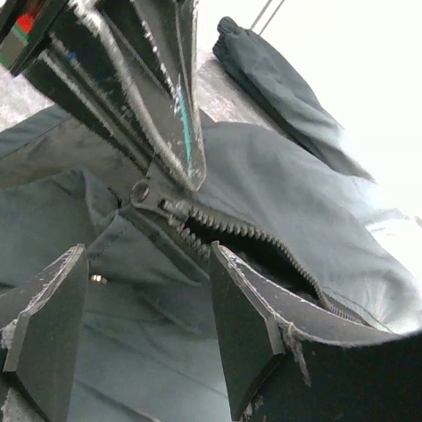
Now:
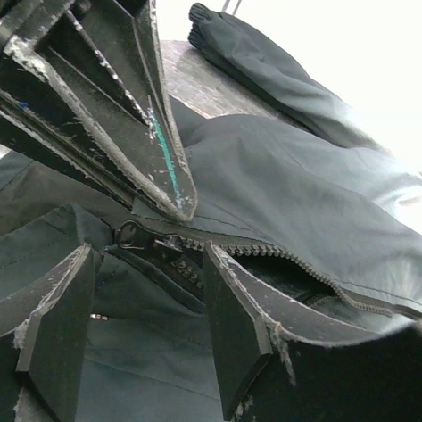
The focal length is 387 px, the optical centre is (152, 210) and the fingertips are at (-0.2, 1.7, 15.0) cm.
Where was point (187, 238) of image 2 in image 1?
[192, 208]
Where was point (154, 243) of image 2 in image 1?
[164, 204]
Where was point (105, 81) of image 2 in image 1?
[145, 52]
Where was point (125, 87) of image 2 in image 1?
[161, 61]
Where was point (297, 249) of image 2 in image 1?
[286, 244]
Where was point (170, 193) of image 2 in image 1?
[184, 162]
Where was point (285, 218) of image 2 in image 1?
[279, 216]
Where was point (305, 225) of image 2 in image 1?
[297, 227]
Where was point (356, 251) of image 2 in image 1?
[339, 261]
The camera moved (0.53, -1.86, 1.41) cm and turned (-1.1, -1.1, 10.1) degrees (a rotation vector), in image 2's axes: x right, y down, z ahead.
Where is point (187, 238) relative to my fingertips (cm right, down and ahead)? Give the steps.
Same point in image 1: (192, 208)
Lens distortion: small
With the camera's turn undone = (192, 208) rotated by (1.1, 1.1, -10.1) degrees = (198, 193)
Shift in y = 193 − 238 = -45 px
Pixels from centre = 193 − 210 = -17 px
Depth = (focal length × move down − pixels from centre × move ahead) ÷ shift = (387 × (-1.86) − (-17) × 1.41) ÷ (-45) = (-719.82 − (-23.97)) ÷ (-45) = -695.85 ÷ (-45) = 15.5 cm
Right of the camera = (x − centre x) × depth ÷ focal length = (187 − 152) × 15.5 ÷ 387 = 1.4 cm
Down from the camera = (y − centre y) × depth ÷ focal length = (238 − 210) × 15.5 ÷ 387 = 1.1 cm
From the fingertips = (right, down, depth) − fingertips = (1.4, 1.1, 15.5) − (-0.2, 1.7, 15.0) = (1.6, -0.6, 0.5) cm
If I closed now, would that point be between the fingertips? maybe
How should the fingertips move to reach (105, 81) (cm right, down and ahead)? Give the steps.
Same point in image 1: (145, 52)
Lens distortion: small
With the camera's turn undone = (145, 52) rotated by (1.1, 1.1, -10.1) degrees = (124, 46)
Shift in y = 46 − 81 = -35 px
Pixels from centre = 46 − 210 = -164 px
Depth = (focal length × move down − pixels from centre × move ahead) ÷ shift = (387 × (-1.86) − (-164) × 1.41) ÷ (-35) = (-719.82 − (-231.24)) ÷ (-35) = -488.58 ÷ (-35) = 14.0 cm
Right of the camera = (x − centre x) × depth ÷ focal length = (105 − 152) × 14.0 ÷ 387 = -1.7 cm
Down from the camera = (y − centre y) × depth ÷ focal length = (81 − 210) × 14.0 ÷ 387 = -4.7 cm
From the fingertips = (right, down, depth) − fingertips = (-1.7, -4.7, 14.0) − (-0.2, 1.7, 15.0) = (-1.5, -6.4, -1.0) cm
If I closed now, would that point be between the fingertips? no
